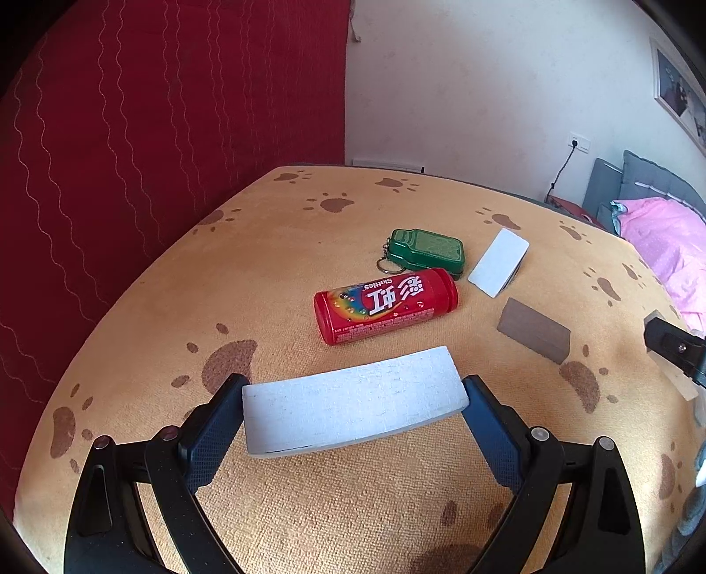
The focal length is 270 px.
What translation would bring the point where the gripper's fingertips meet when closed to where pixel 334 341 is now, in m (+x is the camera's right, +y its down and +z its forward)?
(-0.011, -0.011, 0.022)

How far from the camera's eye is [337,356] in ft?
0.52

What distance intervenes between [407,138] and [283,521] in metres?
1.55

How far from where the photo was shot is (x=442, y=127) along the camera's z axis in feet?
3.85

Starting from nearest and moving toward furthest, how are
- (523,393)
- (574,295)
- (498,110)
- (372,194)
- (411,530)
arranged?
1. (411,530)
2. (523,393)
3. (574,295)
4. (372,194)
5. (498,110)

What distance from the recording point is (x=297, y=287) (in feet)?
0.66

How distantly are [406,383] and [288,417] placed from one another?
48 millimetres

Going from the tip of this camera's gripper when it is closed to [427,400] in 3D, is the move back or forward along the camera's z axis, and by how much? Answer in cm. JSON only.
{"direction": "back", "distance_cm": 3.2}

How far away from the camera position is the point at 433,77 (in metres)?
1.00

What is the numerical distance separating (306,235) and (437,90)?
1.37 m

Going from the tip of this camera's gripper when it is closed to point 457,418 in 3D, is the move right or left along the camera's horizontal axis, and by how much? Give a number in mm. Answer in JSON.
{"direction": "right", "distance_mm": 56}

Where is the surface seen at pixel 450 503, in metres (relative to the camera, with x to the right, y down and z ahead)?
(0.045, 0.096, 0.096)

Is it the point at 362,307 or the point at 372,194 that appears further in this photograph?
the point at 372,194

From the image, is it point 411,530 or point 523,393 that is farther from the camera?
point 523,393

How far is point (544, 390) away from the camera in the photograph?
138mm

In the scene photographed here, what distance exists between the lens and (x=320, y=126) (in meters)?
0.82

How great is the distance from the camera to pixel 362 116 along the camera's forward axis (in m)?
1.21

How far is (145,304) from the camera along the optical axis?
183 millimetres

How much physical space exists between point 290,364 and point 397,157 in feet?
4.83

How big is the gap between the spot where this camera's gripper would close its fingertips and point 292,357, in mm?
45

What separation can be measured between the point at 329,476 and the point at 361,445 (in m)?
0.02

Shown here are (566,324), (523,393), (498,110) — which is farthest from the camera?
(498,110)

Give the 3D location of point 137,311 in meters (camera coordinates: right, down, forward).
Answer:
(-0.183, 0.010, 0.176)

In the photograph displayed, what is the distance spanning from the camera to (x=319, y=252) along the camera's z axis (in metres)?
0.24

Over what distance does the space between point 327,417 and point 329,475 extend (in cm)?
4.1

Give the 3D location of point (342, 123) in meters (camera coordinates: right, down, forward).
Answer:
(-0.057, -0.891, 1.168)

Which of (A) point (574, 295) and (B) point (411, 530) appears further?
(A) point (574, 295)
